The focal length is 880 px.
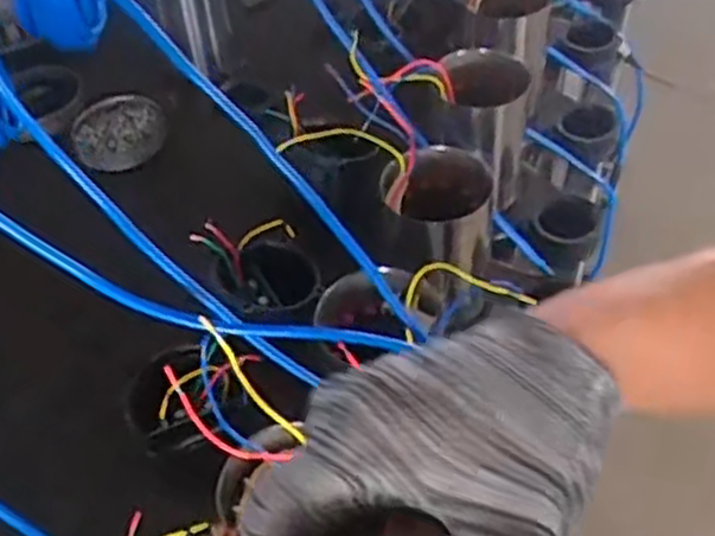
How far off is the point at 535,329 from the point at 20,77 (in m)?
0.914

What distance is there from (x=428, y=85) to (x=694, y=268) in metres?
0.513

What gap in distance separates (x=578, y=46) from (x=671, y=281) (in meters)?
0.811

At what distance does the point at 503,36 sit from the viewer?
90.3 centimetres

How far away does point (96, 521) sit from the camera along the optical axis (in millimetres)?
685

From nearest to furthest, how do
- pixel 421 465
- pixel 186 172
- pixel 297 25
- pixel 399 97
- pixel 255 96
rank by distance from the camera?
1. pixel 421 465
2. pixel 399 97
3. pixel 186 172
4. pixel 255 96
5. pixel 297 25

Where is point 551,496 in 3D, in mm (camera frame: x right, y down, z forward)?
(61, 71, 274)

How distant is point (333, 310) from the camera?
0.671 metres

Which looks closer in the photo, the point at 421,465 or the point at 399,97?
the point at 421,465

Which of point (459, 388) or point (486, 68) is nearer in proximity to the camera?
point (459, 388)

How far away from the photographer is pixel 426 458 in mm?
278

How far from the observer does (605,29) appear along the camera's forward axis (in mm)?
1102

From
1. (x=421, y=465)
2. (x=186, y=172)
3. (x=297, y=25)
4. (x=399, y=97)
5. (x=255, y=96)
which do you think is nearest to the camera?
(x=421, y=465)

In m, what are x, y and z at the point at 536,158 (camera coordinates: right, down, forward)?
(0.204, -0.125, 1.005)

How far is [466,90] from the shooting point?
0.882 meters

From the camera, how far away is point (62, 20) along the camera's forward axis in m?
0.587

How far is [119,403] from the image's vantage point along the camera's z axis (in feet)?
2.353

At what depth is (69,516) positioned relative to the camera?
69.3 cm

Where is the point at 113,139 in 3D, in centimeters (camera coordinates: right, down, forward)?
(-28.2, -14.9, 101.4)

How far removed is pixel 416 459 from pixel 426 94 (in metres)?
0.589

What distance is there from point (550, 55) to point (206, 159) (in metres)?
0.425

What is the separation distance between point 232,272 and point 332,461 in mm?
555
